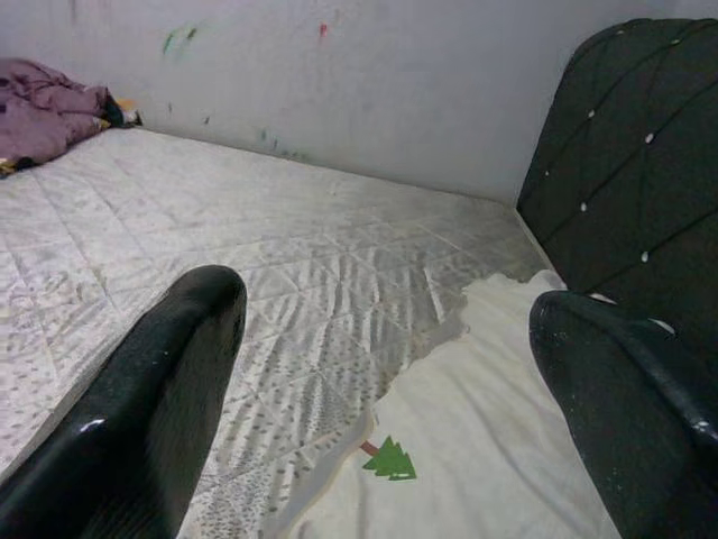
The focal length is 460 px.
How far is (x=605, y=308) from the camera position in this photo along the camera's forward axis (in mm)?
84

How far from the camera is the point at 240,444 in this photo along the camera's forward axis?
0.529m

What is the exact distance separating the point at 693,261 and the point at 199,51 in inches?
53.94

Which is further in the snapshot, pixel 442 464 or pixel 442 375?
pixel 442 375

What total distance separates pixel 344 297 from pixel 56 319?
1.475 ft

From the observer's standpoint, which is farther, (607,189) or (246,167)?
(246,167)

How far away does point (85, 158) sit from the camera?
1175mm

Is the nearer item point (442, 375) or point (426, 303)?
point (442, 375)

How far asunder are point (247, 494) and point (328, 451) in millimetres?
106

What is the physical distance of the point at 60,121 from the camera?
4.157 feet

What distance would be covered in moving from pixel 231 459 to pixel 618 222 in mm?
805

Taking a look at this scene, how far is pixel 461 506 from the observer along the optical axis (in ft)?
1.178

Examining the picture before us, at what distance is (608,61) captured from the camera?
1050 mm

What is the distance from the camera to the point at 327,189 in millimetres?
1306

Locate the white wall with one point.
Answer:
(370,79)

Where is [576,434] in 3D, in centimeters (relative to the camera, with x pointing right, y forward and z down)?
(4.1, 8.5, 3.1)

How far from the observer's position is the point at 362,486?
38.4 cm

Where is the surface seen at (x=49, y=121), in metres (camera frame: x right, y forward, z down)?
(-0.857, 1.251, -0.404)
